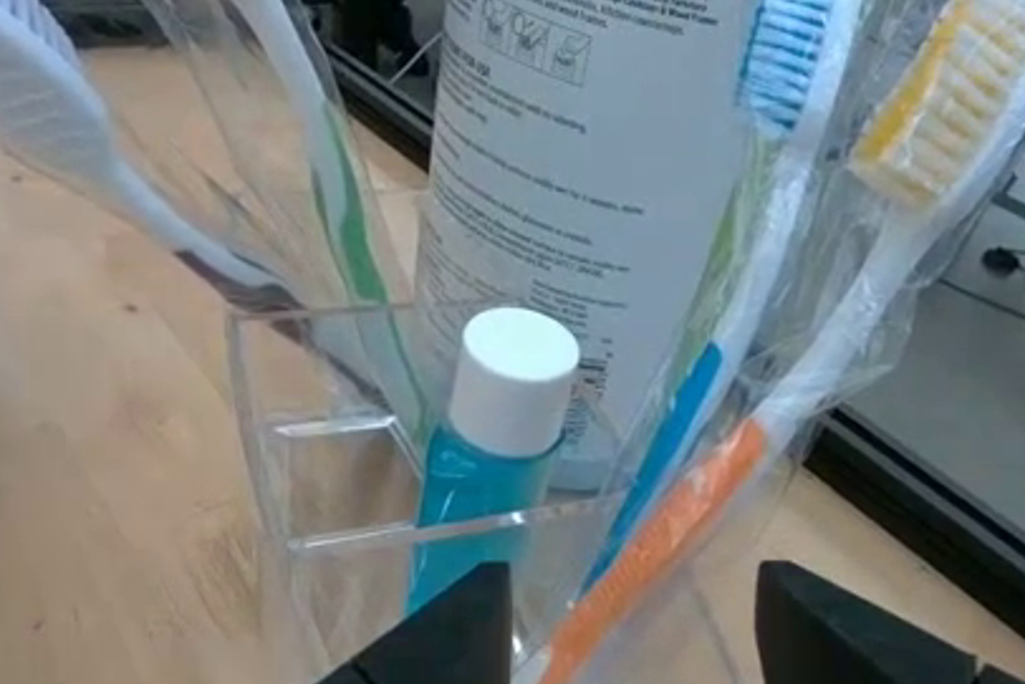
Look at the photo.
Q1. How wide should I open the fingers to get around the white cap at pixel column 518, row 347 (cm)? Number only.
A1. 2.1

